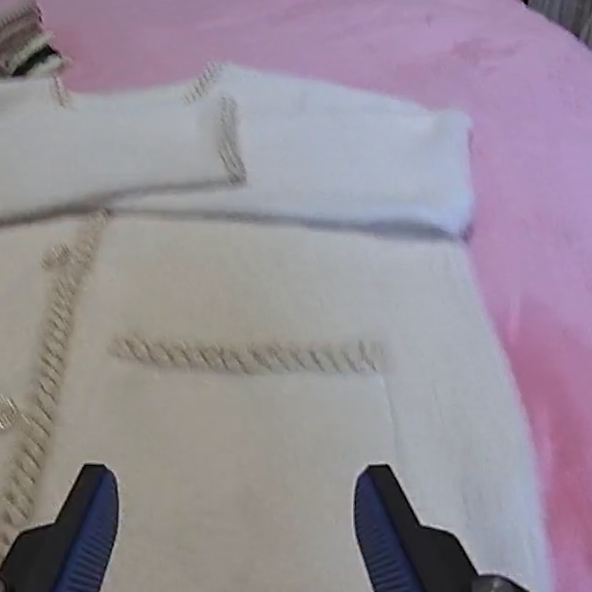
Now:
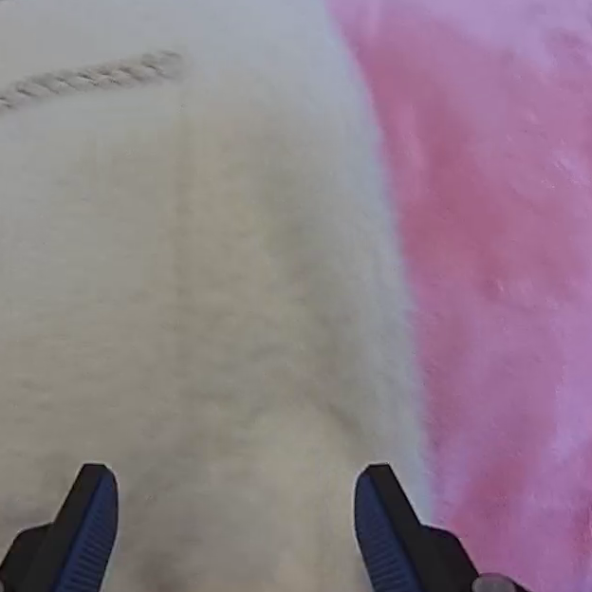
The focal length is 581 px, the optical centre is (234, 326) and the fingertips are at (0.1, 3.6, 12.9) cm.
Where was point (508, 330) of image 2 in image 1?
out of view
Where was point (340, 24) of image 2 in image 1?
[494, 323]
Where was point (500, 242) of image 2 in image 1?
out of view
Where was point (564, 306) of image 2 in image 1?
out of view
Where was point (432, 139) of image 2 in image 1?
[559, 441]
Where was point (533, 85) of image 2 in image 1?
out of view
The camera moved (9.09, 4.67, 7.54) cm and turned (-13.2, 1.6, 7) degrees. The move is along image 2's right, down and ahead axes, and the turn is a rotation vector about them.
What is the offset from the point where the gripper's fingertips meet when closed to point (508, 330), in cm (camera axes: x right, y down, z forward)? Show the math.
In image 1: out of view, so can't triangulate
Depth by eye ≈ 15.4 cm
Right of the camera ≈ 7.9 cm
Down from the camera ≈ 0.1 cm
From the fingertips = (right, down, depth) − fingertips = (7.9, 0.1, 15.4) − (0.1, 3.6, 12.9) = (7.8, -3.5, 2.5) cm
If I closed now, would that point be between the fingertips? no
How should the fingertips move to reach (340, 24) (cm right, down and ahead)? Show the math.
In image 1: (494, 323)
Lens distortion: too large to triangulate
Depth by eye ≈ 23.4 cm
Right of the camera ≈ 4.8 cm
Down from the camera ≈ -13.6 cm
From the fingertips = (right, down, depth) − fingertips = (4.8, -13.6, 23.4) − (0.1, 3.6, 12.9) = (4.7, -17.2, 10.5) cm
If I closed now, would that point be between the fingertips? no
